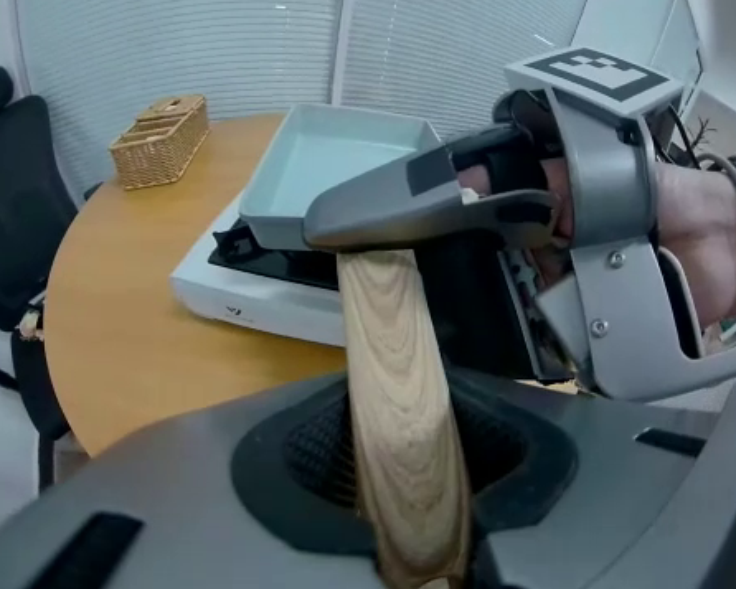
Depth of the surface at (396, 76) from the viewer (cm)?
The surface at (396, 76) lies at roughly 65.1 centimeters from the camera.

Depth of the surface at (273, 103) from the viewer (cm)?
The surface at (273, 103) lies at roughly 62.6 centimeters from the camera.

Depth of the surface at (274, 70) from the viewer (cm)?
The surface at (274, 70) lies at roughly 54.3 centimeters from the camera.

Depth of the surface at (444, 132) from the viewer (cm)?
The surface at (444, 132) lies at roughly 88.4 centimeters from the camera.

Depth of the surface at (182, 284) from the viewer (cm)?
The surface at (182, 284) lies at roughly 19.2 centimeters from the camera.

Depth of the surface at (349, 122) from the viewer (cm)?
The surface at (349, 122) lies at roughly 23.7 centimeters from the camera.

